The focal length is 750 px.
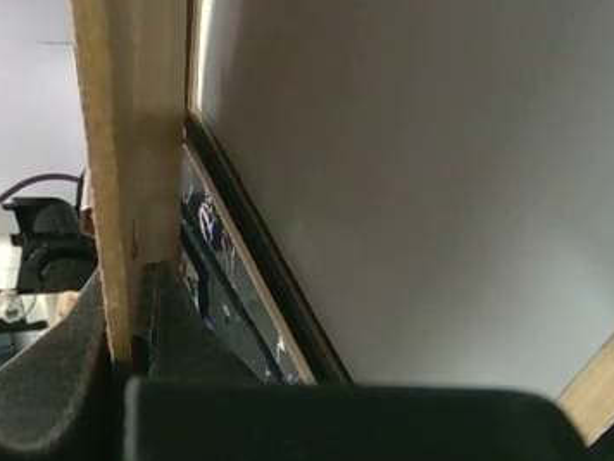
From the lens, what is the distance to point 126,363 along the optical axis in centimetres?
9.2

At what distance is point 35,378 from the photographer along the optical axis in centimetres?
8.1

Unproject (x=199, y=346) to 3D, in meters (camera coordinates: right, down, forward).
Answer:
(-0.014, 0.015, 0.095)

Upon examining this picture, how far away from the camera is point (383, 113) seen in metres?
0.311

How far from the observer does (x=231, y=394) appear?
0.035m

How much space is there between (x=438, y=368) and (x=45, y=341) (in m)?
0.248

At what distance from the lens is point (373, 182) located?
33.3 centimetres

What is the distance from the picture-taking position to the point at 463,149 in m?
0.270

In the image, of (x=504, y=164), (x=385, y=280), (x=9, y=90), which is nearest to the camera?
(x=504, y=164)

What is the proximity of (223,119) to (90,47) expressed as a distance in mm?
413

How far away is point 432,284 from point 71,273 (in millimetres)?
414

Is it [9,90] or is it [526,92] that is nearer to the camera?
[526,92]

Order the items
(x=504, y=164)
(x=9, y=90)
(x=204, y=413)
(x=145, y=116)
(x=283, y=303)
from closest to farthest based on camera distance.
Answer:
(x=204, y=413), (x=145, y=116), (x=504, y=164), (x=283, y=303), (x=9, y=90)

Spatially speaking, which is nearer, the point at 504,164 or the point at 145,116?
the point at 145,116

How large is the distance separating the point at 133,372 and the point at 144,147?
0.038 metres

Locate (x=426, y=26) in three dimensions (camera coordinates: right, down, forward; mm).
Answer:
(41, -72, 270)

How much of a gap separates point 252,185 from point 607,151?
27.4 cm

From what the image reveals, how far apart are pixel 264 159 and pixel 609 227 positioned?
24.5cm

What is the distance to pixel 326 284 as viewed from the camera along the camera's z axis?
0.403m

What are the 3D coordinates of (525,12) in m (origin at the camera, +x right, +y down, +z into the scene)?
(0.062, -0.063, 0.227)

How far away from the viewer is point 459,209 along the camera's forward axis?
0.283 m

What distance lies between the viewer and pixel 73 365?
0.283 ft

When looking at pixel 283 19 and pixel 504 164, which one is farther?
pixel 283 19
